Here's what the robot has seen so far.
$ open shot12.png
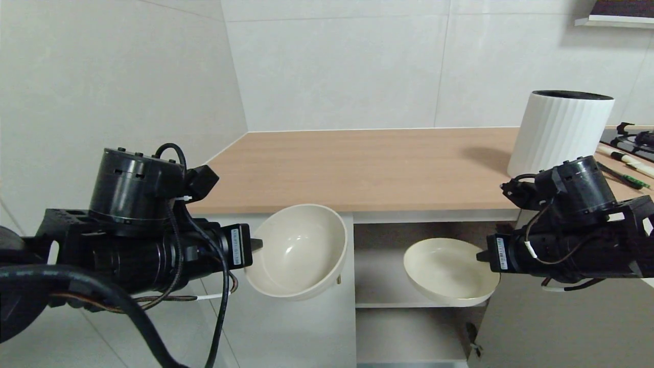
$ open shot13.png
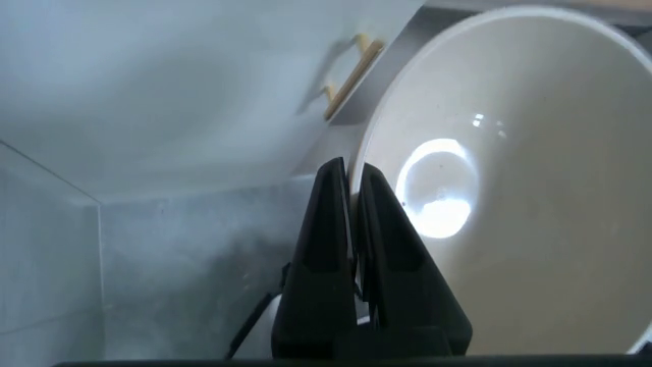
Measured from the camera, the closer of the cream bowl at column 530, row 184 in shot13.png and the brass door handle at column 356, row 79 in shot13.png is the cream bowl.
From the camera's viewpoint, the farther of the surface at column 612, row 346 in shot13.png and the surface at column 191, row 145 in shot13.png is the surface at column 191, row 145 in shot13.png.
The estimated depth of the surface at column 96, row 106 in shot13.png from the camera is 31cm.
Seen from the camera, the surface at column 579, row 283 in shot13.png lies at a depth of 15cm.
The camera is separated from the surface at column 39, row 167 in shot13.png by 43cm.
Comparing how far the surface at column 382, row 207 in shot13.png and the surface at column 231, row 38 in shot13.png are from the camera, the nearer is the surface at column 382, row 207 in shot13.png.
